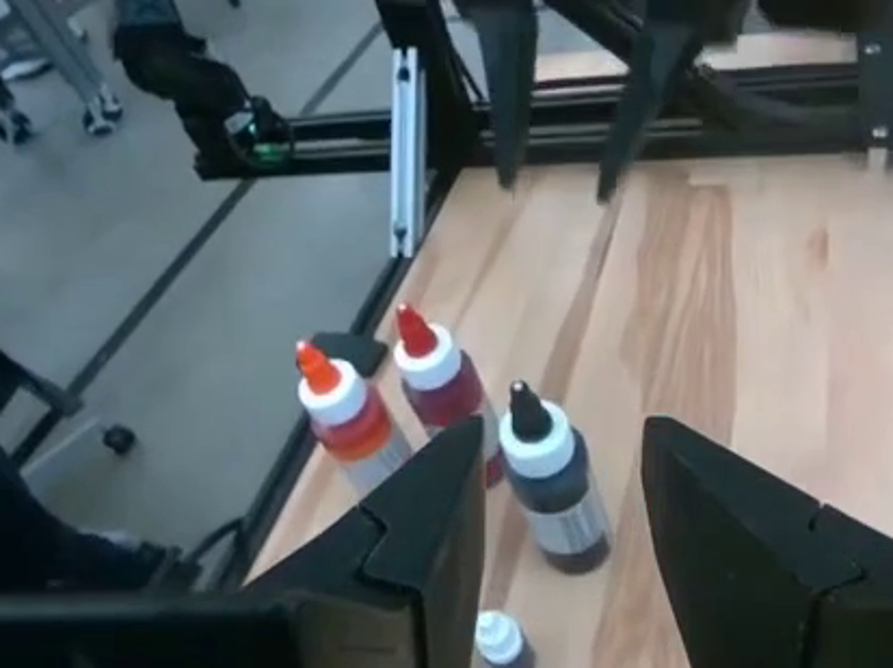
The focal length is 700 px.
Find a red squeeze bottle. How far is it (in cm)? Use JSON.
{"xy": [444, 392], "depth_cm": 31.4}
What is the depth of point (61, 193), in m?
2.794
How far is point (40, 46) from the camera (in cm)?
299.2
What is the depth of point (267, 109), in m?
0.674
